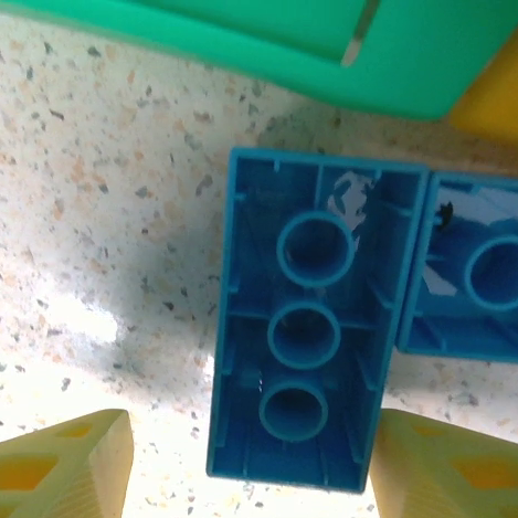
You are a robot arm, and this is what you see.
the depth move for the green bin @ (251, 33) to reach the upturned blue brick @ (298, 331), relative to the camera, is farther
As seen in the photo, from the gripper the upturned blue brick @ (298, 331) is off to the right.
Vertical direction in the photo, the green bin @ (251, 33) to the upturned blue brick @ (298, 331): down.
